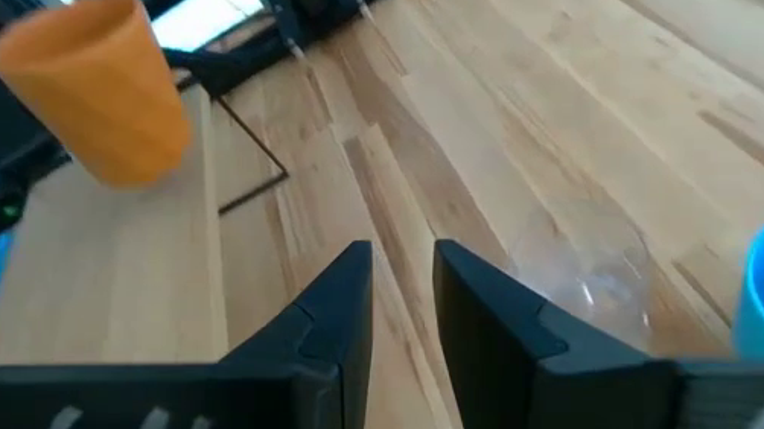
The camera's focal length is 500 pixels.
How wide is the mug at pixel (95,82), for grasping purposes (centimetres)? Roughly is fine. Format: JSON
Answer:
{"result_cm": 8}
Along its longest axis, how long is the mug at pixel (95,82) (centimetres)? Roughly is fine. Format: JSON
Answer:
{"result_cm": 12}
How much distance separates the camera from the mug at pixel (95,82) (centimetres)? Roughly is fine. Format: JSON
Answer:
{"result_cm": 27}
